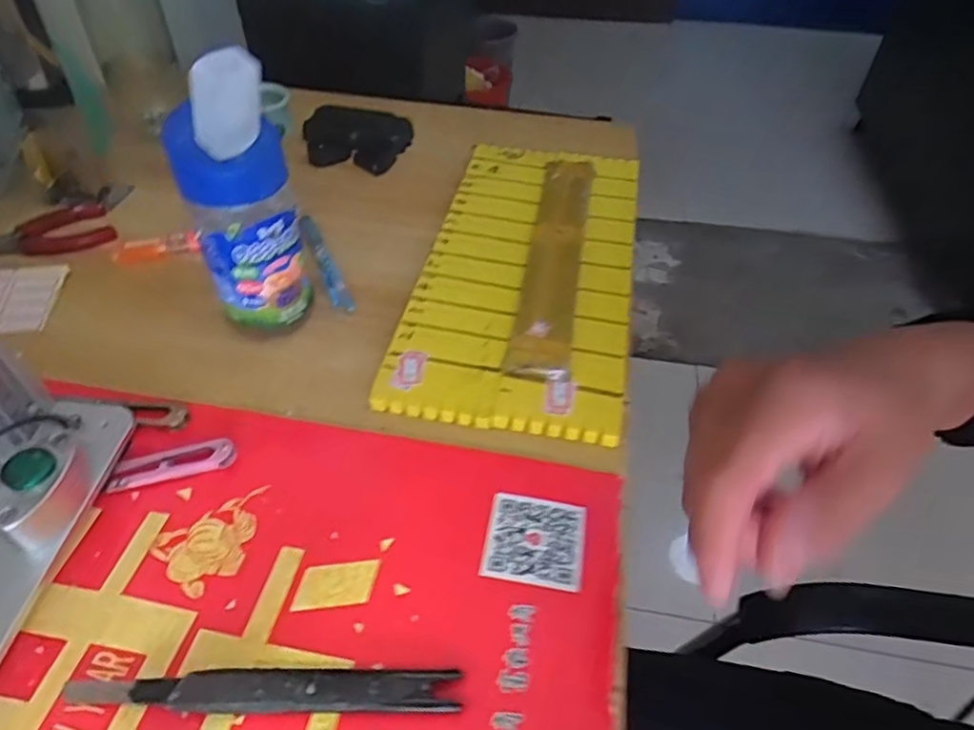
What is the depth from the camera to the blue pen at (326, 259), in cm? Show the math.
Edges: (302, 215), (347, 312)
Actual size across the view ≈ 8.7 cm
Size in the image = √((347 - 302)² + (312 - 215)²) = 107 px
Focal length ≈ 630 px
Depth = focal length · actual size / size in the image = 630 · 8.7 / 107 = 51.2 cm
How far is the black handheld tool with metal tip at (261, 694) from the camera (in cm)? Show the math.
Edges: (61, 691), (436, 691)
Actual size across the view ≈ 16.9 cm
Size in the image = 436 - 61 = 375 px
Depth = focal length · actual size / size in the image = 630 · 16.9 / 375 = 28.4 cm
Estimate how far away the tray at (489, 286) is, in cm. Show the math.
Edges: (506, 146), (506, 431)
Actual size across the view ≈ 23.1 cm
Size in the image = 431 - 146 = 285 px
Depth = focal length · actual size / size in the image = 630 · 23.1 / 285 = 51.1 cm
